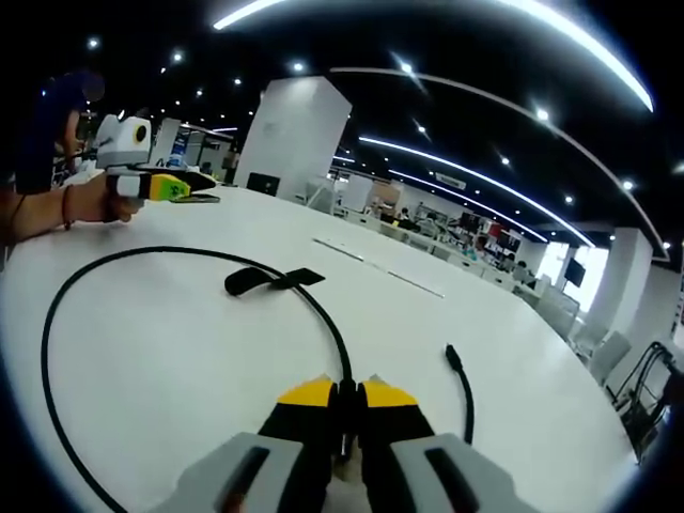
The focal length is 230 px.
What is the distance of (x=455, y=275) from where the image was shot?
0.666m

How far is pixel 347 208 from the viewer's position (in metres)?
2.410

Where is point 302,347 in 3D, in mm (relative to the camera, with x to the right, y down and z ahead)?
(-29, 53, 149)

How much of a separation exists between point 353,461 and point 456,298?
39.7 cm

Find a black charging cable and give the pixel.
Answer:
(52, 311)

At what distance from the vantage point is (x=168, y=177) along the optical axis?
0.510ft

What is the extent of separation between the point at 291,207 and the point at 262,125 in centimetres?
265.1

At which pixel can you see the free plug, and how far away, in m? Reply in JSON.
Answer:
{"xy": [452, 353], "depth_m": 0.185}

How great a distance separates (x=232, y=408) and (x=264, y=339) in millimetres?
62

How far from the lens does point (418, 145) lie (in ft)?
13.272

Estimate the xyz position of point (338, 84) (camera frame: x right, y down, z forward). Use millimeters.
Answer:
(-95, -2954, 2635)

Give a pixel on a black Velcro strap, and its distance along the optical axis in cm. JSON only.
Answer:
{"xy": [245, 280], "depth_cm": 18.1}

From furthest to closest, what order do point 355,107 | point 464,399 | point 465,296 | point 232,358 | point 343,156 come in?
1. point 343,156
2. point 355,107
3. point 465,296
4. point 464,399
5. point 232,358

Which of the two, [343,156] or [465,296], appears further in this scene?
[343,156]

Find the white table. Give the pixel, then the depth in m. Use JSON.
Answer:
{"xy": [193, 362], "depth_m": 0.098}

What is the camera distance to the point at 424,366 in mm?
169

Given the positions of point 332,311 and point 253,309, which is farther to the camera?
point 332,311

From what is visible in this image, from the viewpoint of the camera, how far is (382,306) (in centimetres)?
26.3

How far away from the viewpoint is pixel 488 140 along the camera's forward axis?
2654 millimetres

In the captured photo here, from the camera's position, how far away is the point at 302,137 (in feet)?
8.123

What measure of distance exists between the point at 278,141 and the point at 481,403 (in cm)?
314.7
